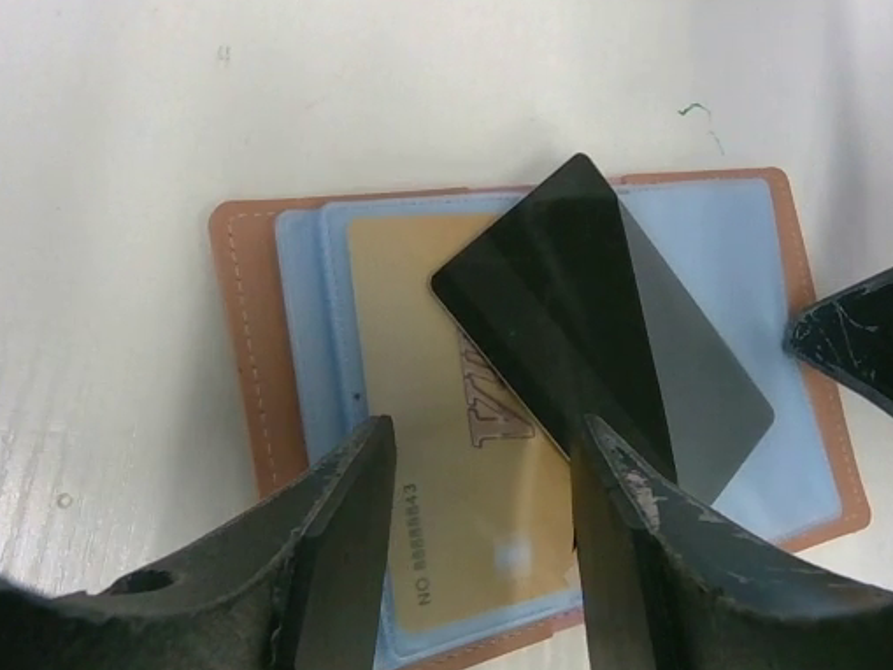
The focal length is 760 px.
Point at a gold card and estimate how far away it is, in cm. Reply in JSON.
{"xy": [481, 514], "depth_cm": 16.1}
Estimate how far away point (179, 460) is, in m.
0.147
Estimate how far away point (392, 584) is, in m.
0.152
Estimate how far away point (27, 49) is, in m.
0.146
